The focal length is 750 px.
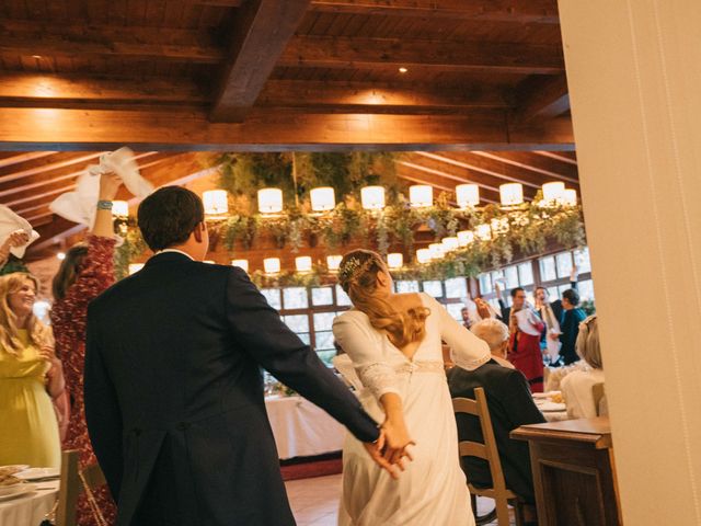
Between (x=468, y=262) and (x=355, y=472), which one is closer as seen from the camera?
(x=355, y=472)

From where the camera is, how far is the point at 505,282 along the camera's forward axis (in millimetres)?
16484

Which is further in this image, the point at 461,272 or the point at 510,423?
the point at 461,272

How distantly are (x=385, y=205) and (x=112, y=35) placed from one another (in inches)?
170

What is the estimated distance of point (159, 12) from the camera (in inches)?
190

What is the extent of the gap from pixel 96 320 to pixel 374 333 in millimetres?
1194

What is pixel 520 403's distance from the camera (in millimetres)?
3773

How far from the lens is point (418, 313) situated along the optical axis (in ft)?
9.38

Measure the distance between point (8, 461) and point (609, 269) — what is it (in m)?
2.83

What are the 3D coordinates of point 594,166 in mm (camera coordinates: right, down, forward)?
(556, -221, 1701)

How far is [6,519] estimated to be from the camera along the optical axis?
2322 millimetres

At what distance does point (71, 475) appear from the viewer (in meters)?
2.03

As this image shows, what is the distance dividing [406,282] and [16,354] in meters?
11.8

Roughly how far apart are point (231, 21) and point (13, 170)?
5215mm

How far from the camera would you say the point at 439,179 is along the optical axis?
44.0 feet

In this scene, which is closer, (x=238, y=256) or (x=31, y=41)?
(x=31, y=41)

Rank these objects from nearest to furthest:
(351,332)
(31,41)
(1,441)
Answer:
1. (351,332)
2. (1,441)
3. (31,41)

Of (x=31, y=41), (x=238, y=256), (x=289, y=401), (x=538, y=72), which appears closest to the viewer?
(x=31, y=41)

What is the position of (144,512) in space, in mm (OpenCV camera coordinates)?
(-488, 589, 1763)

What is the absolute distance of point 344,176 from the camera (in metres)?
9.39

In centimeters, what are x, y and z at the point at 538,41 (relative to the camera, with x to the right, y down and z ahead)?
(146, -173, 580)

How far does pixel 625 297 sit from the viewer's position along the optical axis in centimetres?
163

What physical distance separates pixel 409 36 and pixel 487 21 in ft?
1.93
